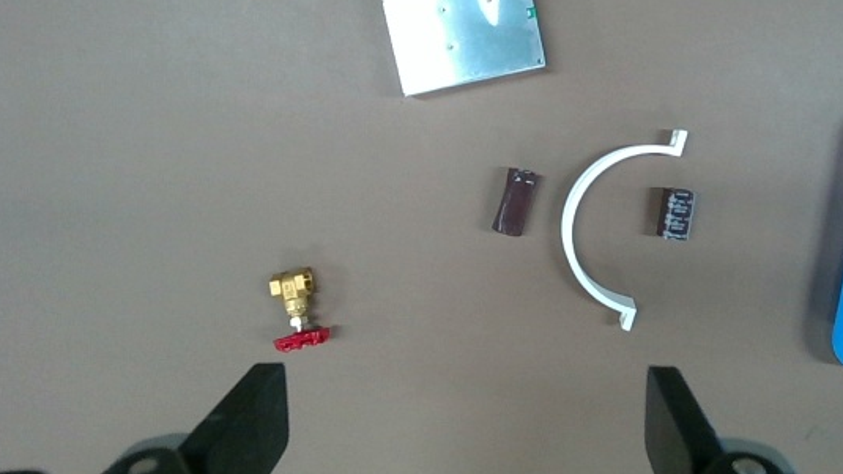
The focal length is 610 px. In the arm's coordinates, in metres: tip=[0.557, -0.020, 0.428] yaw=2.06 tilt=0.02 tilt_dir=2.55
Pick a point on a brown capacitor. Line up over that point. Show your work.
Brown capacitor: at (522, 181)
Going straight down, the gripper lands at: (485, 199)
Error right in the picture ~ 0.035 m
Error up in the picture ~ 0.019 m
Picture right, in the arm's axes = (cos(yaw), sin(yaw)) = (cos(2.06), sin(2.06)) = (-0.470, 0.883)
Picture up, in the arm's axes = (-sin(yaw), cos(yaw)) = (-0.883, -0.470)
Move = error right * picture right + error up * picture up = 0.035 * (-0.470, 0.883) + 0.019 * (-0.883, -0.470) = (-0.033, 0.022) m
Target = tip + move = (0.557, -0.020) + (-0.033, 0.022) = (0.524, 0.002) m
Length of the move = sqrt((-0.033)**2 + 0.022**2) = 0.040 m
Lined up before moving (within 0.02 m)? 0.040 >= 0.02, so no
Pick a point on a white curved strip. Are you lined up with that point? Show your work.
White curved strip: at (623, 304)
Going straight down, the gripper lands at: (485, 199)
Error right in the picture ~ 0.129 m
Error up in the picture ~ -0.102 m
Picture right, in the arm's axes = (cos(yaw), sin(yaw)) = (cos(2.06), sin(2.06)) = (-0.470, 0.883)
Picture up, in the arm's axes = (-sin(yaw), cos(yaw)) = (-0.883, -0.470)
Move = error right * picture right + error up * picture up = 0.129 * (-0.470, 0.883) + (-0.102) * (-0.883, -0.470) = (0.029, 0.162) m
Target = tip + move = (0.557, -0.020) + (0.029, 0.162) = (0.586, 0.142) m
Length of the move = sqrt(0.029**2 + 0.162**2) = 0.165 m
Lined up (within 0.02 m)? 0.165 >= 0.02, so no
